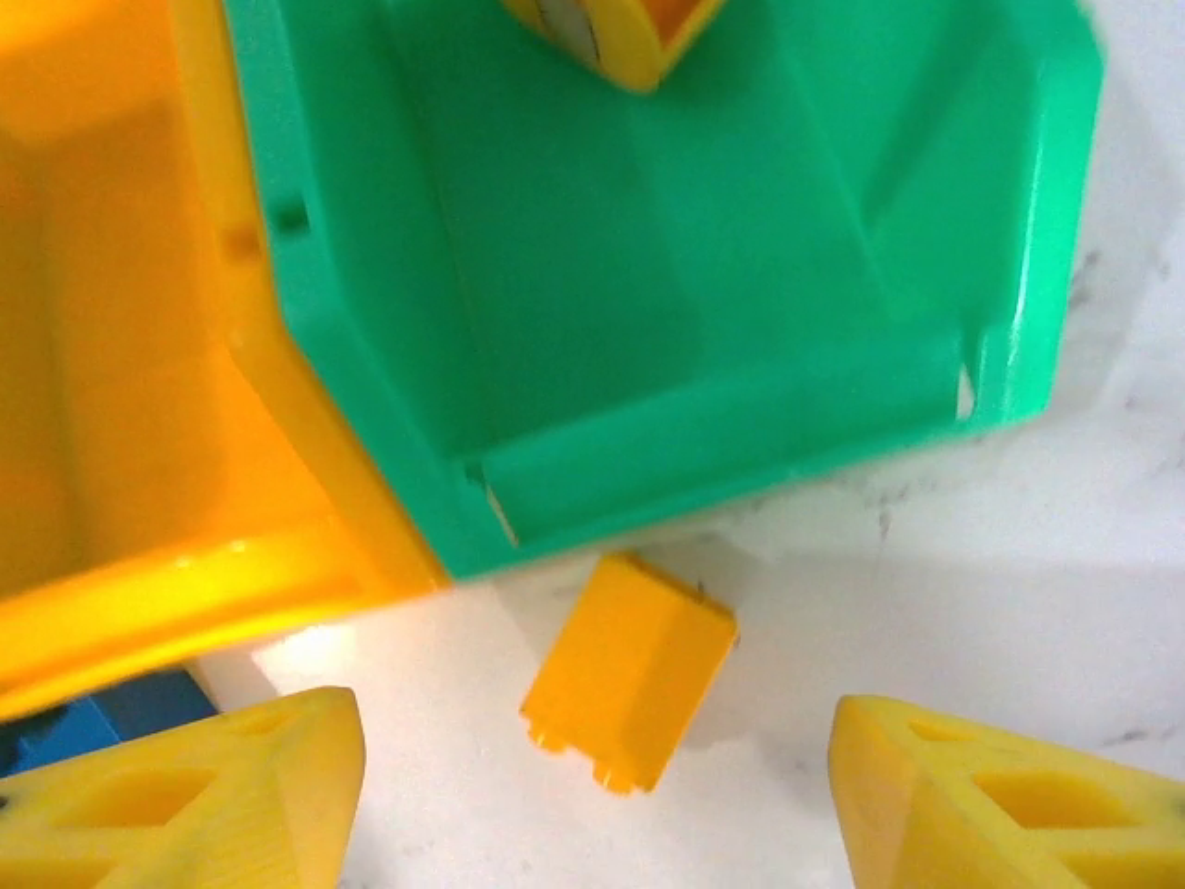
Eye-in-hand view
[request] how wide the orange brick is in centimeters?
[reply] 3.1 centimetres
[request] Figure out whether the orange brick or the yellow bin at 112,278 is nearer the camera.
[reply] the orange brick
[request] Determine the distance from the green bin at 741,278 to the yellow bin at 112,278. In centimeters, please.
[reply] 18.0 centimetres
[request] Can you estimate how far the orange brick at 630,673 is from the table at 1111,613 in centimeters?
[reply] 11.1 centimetres
